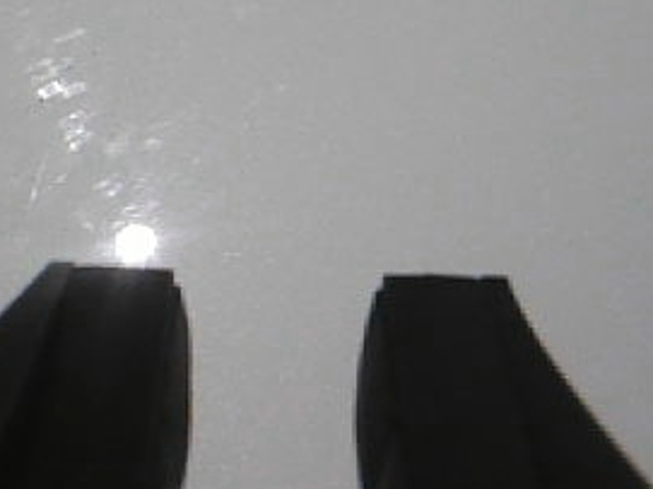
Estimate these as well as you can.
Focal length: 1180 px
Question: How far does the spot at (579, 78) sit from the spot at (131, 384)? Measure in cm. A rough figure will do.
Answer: about 38 centimetres

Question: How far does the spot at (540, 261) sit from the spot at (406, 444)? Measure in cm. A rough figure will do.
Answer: about 33 centimetres

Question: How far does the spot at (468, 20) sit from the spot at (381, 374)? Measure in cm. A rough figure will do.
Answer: about 38 centimetres

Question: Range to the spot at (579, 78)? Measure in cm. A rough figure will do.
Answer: about 46 centimetres

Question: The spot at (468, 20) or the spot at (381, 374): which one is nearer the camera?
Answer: the spot at (381, 374)

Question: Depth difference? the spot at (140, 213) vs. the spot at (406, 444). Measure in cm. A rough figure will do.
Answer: about 33 centimetres

